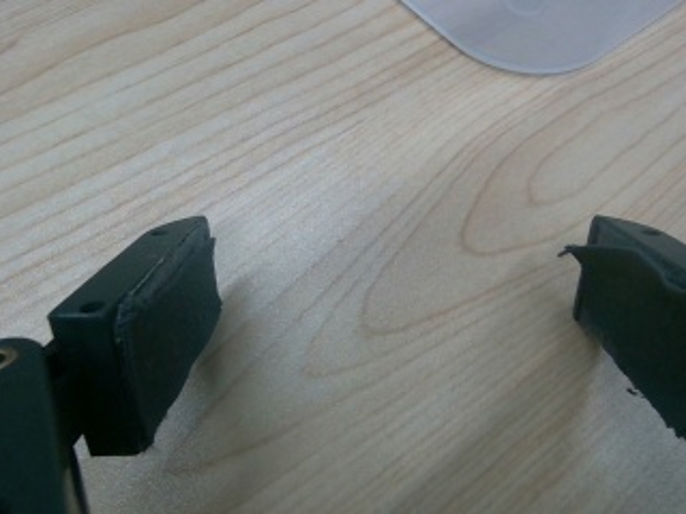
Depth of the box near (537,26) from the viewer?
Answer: 5.3 inches
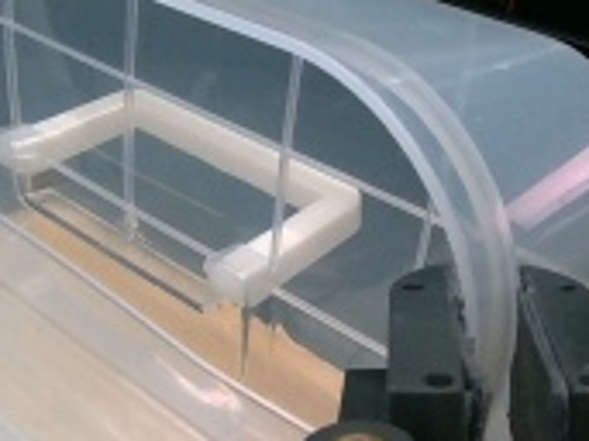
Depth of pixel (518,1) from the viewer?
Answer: 68.3 inches
